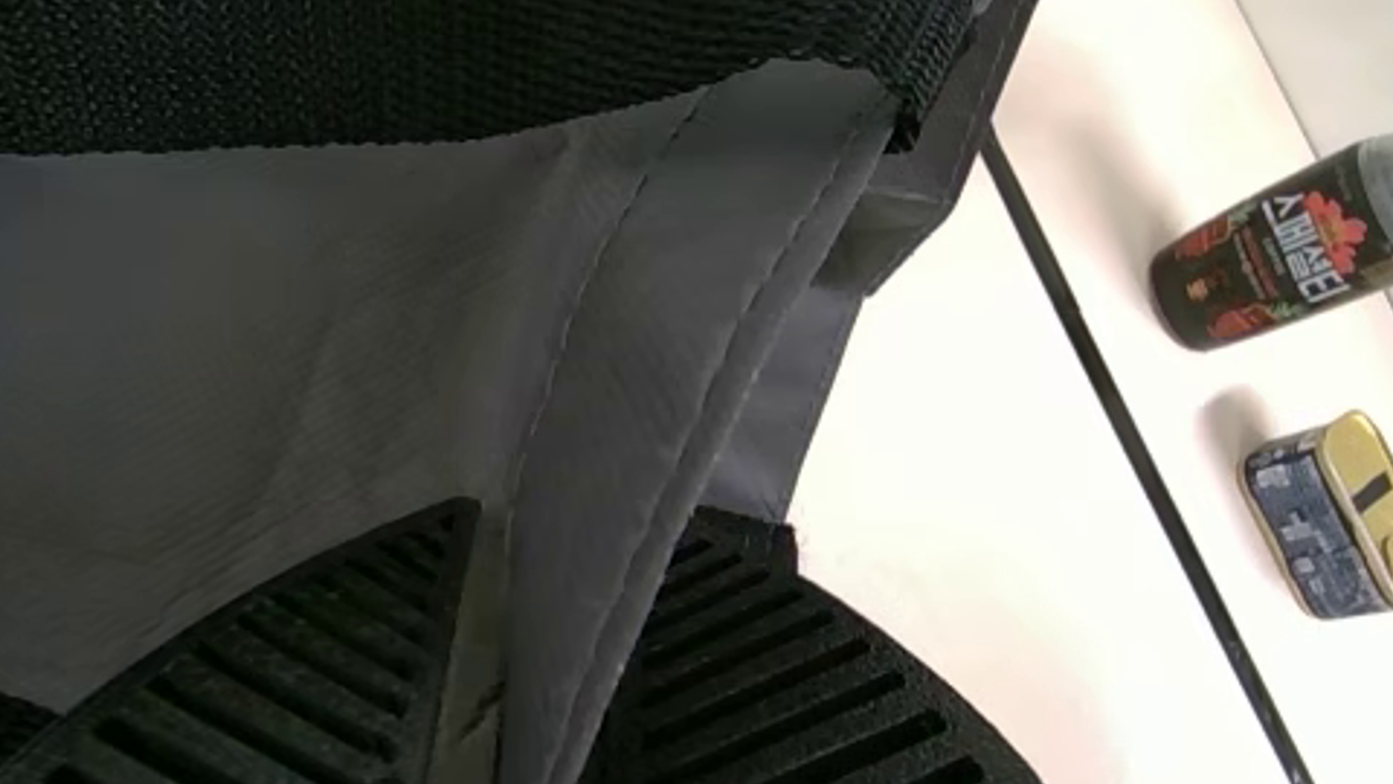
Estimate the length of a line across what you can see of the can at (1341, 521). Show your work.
Actual size ≈ 9.0 cm
Edges: (1297, 437), (1386, 607)
Apparent size = sqrt((1386 - 1297)^2 + (607 - 437)^2) = 192 px
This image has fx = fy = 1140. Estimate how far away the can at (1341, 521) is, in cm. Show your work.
Depth = focal length * actual size / apparent size = 1140 * 9.0 / 192 = 53.4 cm
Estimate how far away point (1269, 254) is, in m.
0.532
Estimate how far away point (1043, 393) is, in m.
0.527
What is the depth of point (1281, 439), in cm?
57.9
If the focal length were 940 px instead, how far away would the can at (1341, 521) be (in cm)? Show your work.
Depth = focal length * actual size / apparent size = 940 * 9.0 / 192 = 44.1 cm
